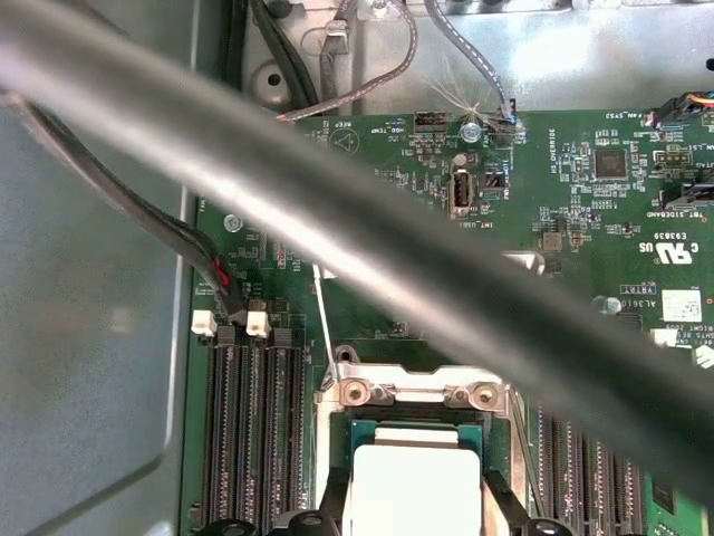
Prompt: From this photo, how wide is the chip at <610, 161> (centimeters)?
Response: 1.1 cm

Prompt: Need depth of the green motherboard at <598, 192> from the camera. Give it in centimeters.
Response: 16.4 cm

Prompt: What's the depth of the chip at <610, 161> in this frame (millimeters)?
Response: 164 mm

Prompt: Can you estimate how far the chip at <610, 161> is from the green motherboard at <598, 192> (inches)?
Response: 0.5 in

